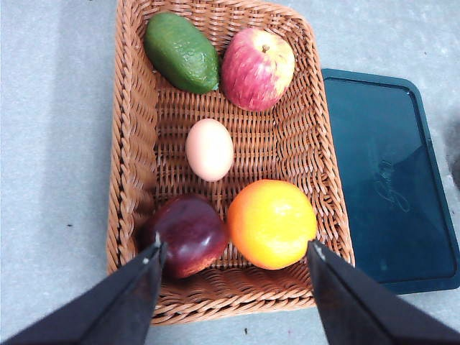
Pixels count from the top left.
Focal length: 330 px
If the image were rotated 180 degrees, which side would the brown wicker basket @ (129,144) be on, right or left?
(a) right
(b) left
Answer:
(a)
Would a small pan to the right move the brown wicker basket @ (129,144) closer to the edge of the picture?
(a) yes
(b) no
Answer:
(a)
